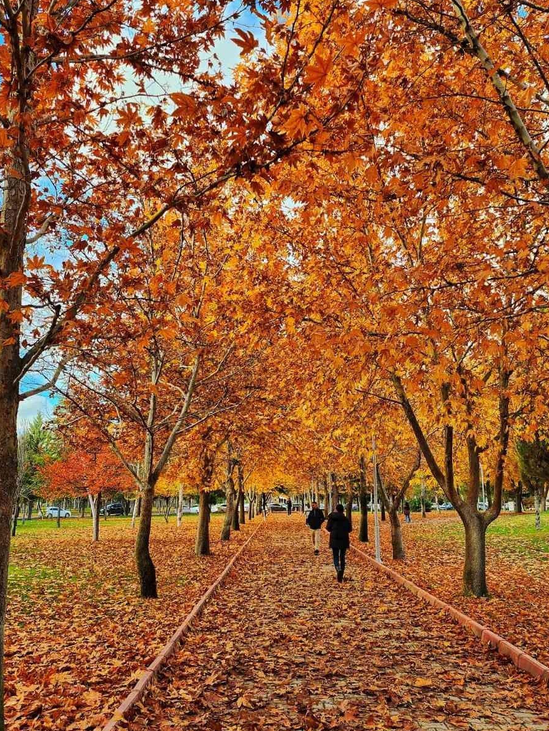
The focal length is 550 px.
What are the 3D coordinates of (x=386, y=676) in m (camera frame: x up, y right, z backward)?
(-3.98, 1.43, -7.08)

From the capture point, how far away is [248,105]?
4197 millimetres

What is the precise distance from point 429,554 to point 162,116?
21131 millimetres

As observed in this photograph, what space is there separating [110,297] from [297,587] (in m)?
11.1

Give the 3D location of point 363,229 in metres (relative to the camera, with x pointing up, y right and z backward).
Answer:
(2.59, 1.69, -10.40)

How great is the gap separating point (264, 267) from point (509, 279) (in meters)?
5.39

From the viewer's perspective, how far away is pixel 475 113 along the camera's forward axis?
21.2 feet

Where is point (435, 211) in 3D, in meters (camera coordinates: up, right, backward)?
(2.56, 2.66, -9.07)

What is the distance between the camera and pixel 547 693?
6.32 meters

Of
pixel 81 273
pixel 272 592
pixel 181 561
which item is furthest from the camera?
pixel 181 561

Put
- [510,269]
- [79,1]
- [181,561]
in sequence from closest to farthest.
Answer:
[79,1] < [510,269] < [181,561]

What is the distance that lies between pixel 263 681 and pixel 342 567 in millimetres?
8589

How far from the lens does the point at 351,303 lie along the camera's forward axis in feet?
22.6

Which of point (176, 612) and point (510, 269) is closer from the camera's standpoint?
point (510, 269)

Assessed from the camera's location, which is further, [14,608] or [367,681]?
[14,608]

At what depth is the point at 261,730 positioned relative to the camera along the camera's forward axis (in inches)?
215

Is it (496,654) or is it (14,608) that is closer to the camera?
(496,654)

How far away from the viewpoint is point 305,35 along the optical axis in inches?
264

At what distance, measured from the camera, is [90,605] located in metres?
11.8

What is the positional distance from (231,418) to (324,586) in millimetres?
5917

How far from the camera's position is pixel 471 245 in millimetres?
8553

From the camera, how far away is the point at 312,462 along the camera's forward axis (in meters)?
27.9

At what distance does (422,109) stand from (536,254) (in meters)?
2.21
